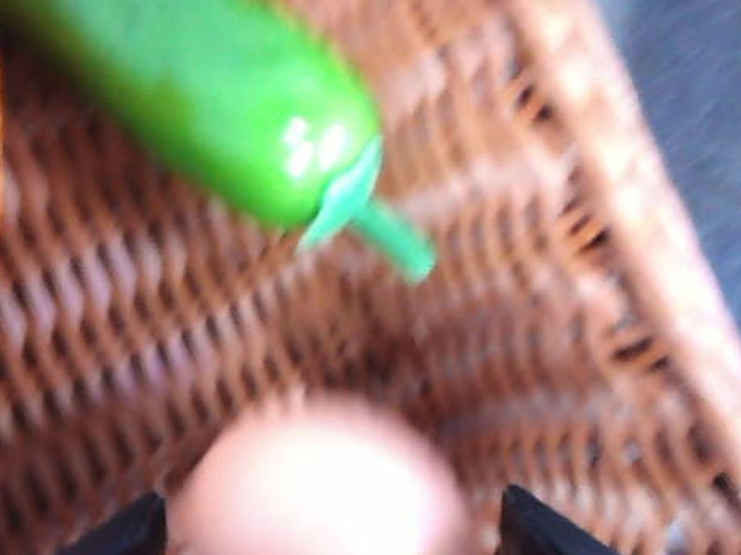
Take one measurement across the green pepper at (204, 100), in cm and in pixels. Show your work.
Real span ≈ 3.1 cm
Endpoints: (163, 159), (272, 5)
Apparent span = sqrt((272 - 163)^2 + (159 - 5)^2) = 189 px
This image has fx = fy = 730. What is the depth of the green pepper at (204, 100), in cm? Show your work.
Depth = focal length * real span / apparent span = 730 * 3.1 / 189 = 12.0 cm
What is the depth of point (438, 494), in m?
0.107
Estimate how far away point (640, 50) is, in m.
0.188
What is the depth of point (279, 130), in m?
0.114
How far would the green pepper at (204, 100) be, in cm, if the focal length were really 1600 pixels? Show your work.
Depth = focal length * real span / apparent span = 1600 * 3.1 / 189 = 26.2 cm
